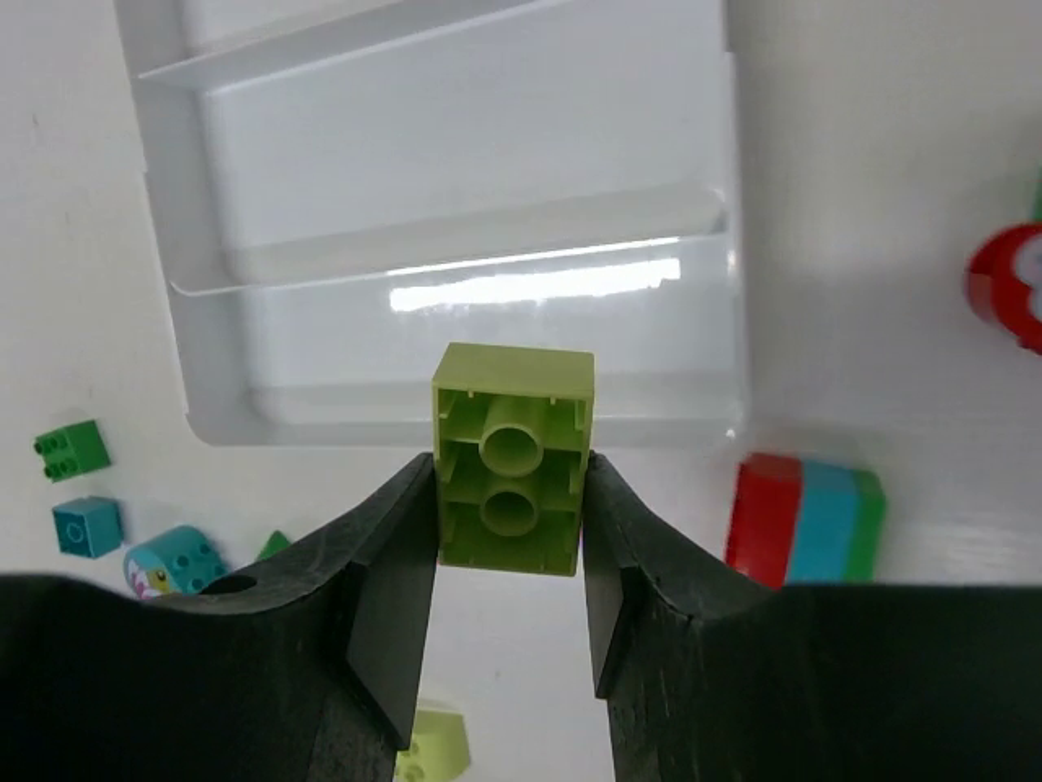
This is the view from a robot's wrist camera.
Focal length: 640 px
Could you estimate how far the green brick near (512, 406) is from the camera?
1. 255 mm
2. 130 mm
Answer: 2. 130 mm
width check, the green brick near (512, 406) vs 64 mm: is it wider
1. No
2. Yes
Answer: 1. No
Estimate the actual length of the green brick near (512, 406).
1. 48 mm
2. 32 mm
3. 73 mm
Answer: 1. 48 mm
